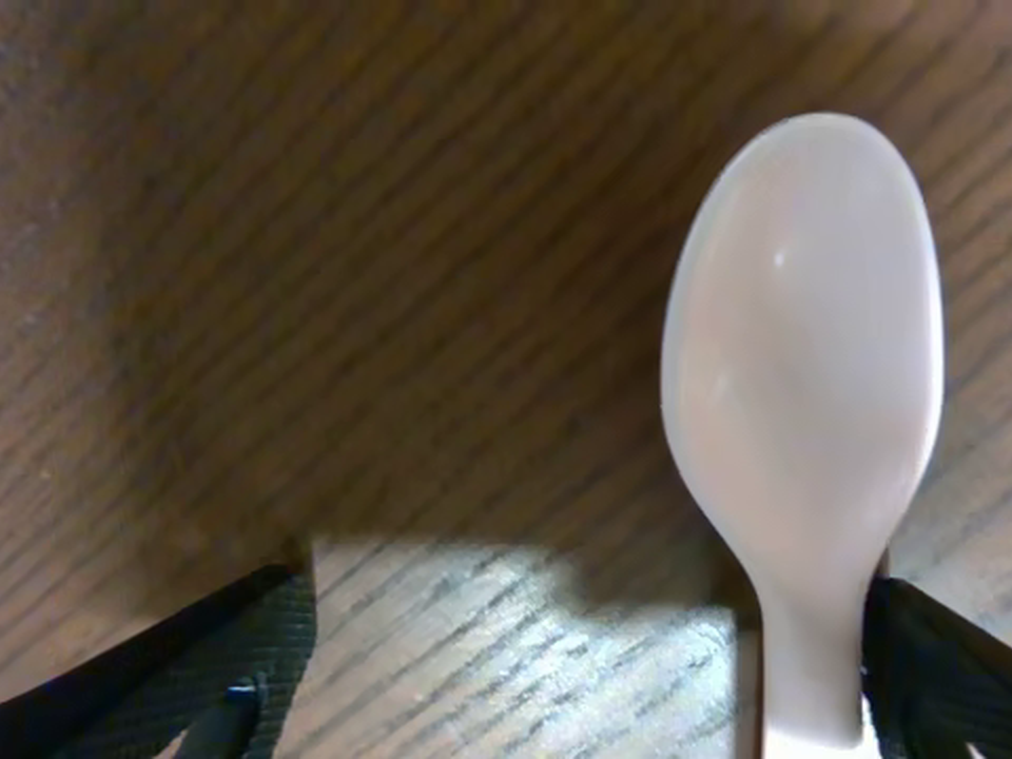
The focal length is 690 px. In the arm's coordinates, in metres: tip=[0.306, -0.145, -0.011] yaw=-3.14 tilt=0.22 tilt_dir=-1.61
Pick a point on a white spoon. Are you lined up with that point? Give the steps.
White spoon: at (808, 401)
Going straight down, the gripper lands at: (578, 624)
Gap right in the image: about 0.027 m
Gap up in the image: about 0.035 m
Image right, in the arm's axes = (cos(yaw), sin(yaw)) = (cos(-3.14), sin(-3.14)) = (-1.000, -0.002)
Image up, in the arm's axes = (-sin(yaw), cos(yaw)) = (0.002, -1.000)
Move = gap right * image right + gap up * image up = 0.027 * (-1.000, -0.002) + 0.035 * (0.002, -1.000) = (-0.027, -0.035) m
New position = tip + move = (0.306, -0.145) + (-0.027, -0.035) = (0.279, -0.180) m
Length of the move = sqrt((-0.027)^2 + (-0.035)^2) = 0.044 m
Lined up (within 0.02 m)? 0.044 >= 0.02, so no
